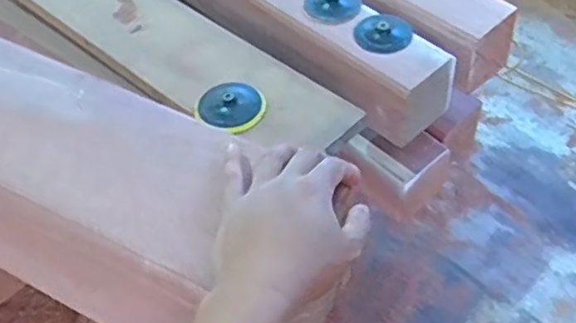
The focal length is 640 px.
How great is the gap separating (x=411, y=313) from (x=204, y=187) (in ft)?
4.663

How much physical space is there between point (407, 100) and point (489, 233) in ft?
2.597

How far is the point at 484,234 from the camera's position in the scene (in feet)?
6.483

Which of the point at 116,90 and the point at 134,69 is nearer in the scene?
the point at 116,90

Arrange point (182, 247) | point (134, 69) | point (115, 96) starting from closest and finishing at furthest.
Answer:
point (182, 247)
point (115, 96)
point (134, 69)

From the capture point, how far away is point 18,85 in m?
0.650

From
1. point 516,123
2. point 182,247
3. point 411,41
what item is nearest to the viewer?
point 182,247

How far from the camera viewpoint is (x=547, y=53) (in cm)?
257.4

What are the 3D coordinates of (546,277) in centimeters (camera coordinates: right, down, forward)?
(76.6, 34.2, 186.3)

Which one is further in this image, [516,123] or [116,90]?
[516,123]

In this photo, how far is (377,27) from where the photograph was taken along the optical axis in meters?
1.425

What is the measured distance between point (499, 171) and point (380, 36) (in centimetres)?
96.9

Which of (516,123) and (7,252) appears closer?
(7,252)

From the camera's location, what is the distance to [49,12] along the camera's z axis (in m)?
1.693

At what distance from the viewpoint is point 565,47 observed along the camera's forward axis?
260.4 cm

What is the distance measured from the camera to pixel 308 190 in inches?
18.60

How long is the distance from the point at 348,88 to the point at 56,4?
0.805 m

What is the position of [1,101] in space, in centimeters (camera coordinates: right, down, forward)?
(-27.2, -5.8, 63.1)

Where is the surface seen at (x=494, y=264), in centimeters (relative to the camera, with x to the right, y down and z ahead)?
(62.6, 30.8, 190.6)

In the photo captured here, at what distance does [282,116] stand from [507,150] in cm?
119.1

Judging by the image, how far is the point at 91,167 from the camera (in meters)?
0.560

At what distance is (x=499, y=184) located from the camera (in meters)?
2.126

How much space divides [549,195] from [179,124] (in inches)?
70.57
